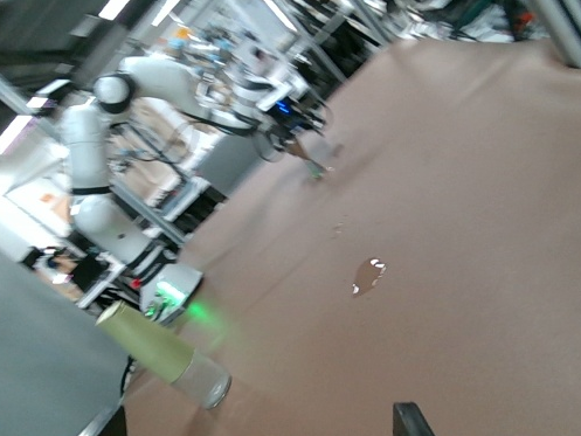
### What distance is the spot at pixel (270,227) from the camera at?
124.0 cm, roughly.

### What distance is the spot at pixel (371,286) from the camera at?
66.5 cm, roughly.

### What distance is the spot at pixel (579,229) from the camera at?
45.7 cm, roughly.

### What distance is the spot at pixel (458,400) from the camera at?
41.7 cm, roughly.

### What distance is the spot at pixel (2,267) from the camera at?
192.1 cm, roughly.

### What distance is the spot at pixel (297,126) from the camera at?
120.4 cm, roughly.

